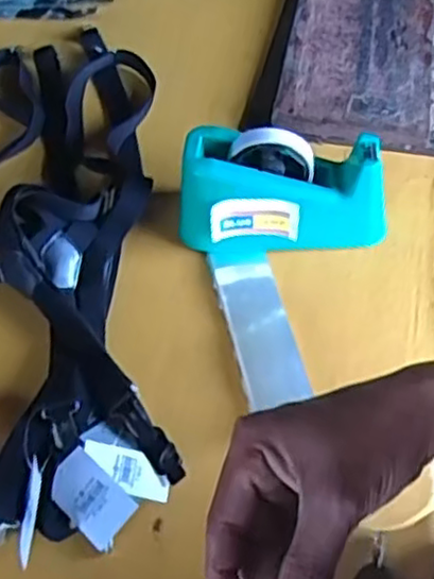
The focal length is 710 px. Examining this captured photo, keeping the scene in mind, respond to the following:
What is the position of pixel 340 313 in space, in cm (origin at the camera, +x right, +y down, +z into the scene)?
(11.6, 2.2, 67.1)

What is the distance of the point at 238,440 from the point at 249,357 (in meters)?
0.292

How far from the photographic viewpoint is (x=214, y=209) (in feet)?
2.183

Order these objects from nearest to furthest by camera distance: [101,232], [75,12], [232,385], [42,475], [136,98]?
[42,475] → [232,385] → [101,232] → [136,98] → [75,12]

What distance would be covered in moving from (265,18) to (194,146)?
371mm

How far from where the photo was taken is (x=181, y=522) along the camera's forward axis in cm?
58.6

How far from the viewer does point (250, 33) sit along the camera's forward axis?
3.013ft

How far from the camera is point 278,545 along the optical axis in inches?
14.14

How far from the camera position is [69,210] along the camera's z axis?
0.691 m

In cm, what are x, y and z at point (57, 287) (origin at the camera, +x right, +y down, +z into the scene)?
(-14.7, -0.3, 67.9)

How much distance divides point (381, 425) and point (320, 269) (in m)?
0.365

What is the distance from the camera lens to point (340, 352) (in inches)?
25.49

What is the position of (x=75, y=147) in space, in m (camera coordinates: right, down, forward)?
(-0.159, -0.161, 0.802)

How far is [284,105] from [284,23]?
0.212 metres

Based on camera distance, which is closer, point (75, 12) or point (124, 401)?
point (124, 401)

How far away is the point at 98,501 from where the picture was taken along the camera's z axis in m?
0.564

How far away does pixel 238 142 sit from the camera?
25.83 inches

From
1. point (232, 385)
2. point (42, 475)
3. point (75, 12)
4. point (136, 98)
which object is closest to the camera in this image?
point (42, 475)

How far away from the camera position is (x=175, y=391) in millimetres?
647

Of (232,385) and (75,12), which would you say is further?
(75,12)

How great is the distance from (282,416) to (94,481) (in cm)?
25.7

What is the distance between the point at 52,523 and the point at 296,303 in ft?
0.907
